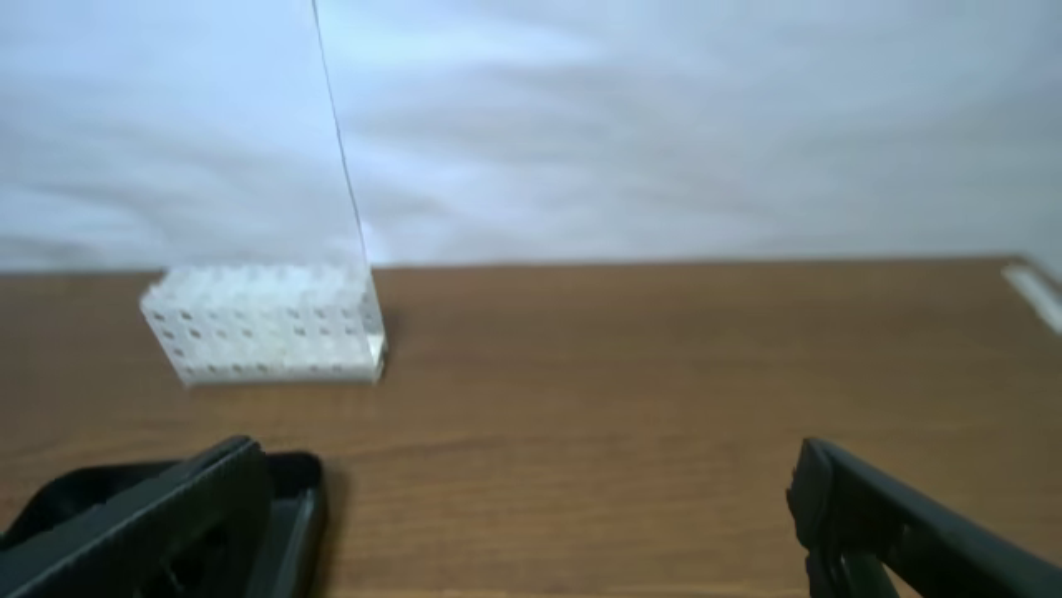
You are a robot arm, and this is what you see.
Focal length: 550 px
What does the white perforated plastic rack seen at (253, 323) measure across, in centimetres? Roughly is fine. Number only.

10

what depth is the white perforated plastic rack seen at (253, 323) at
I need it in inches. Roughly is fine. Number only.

18

